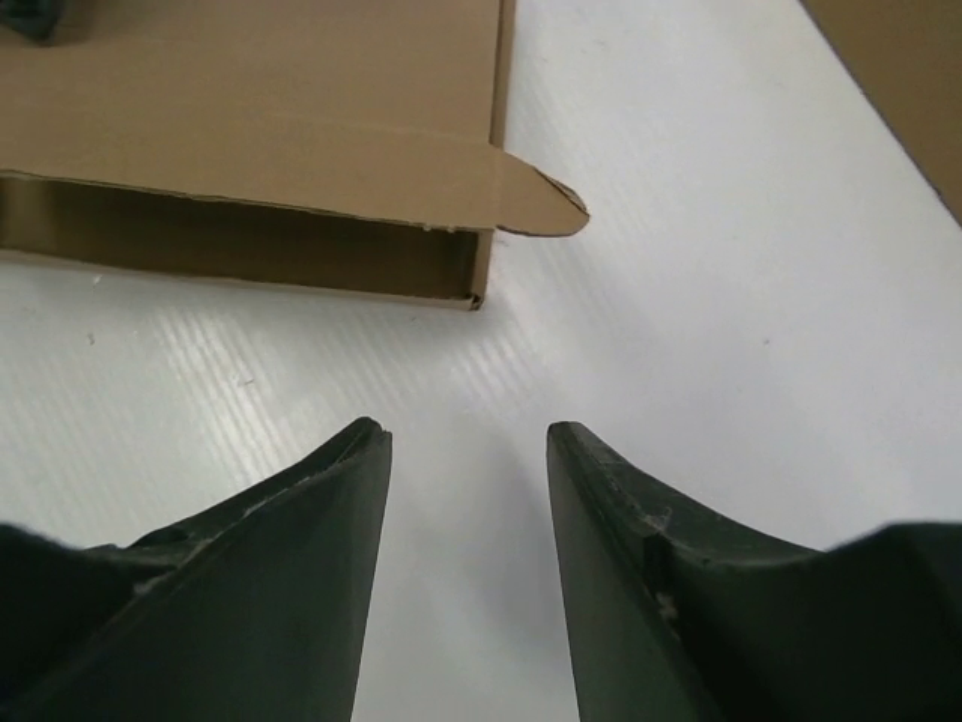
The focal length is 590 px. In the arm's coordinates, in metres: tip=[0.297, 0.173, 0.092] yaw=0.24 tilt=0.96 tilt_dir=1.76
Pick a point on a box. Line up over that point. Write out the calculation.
Box: at (278, 142)
Spot straight below the gripper: (457, 423)
Gap right in the image ≈ -0.041 m
Gap up in the image ≈ 0.059 m
Image right, in the arm's axes = (cos(yaw), sin(yaw)) = (cos(0.24), sin(0.24)) = (0.971, 0.238)
Image up, in the arm's axes = (-sin(yaw), cos(yaw)) = (-0.238, 0.971)
Move = gap right · image right + gap up · image up = -0.041 · (0.971, 0.238) + 0.059 · (-0.238, 0.971) = (-0.054, 0.048) m
Target = tip + move = (0.297, 0.173) + (-0.054, 0.048) = (0.243, 0.221) m
Distance to move = √((-0.054)² + 0.048²) = 0.072 m
Already lined up (within 0.02 m)? 0.072 ≥ 0.02, so no
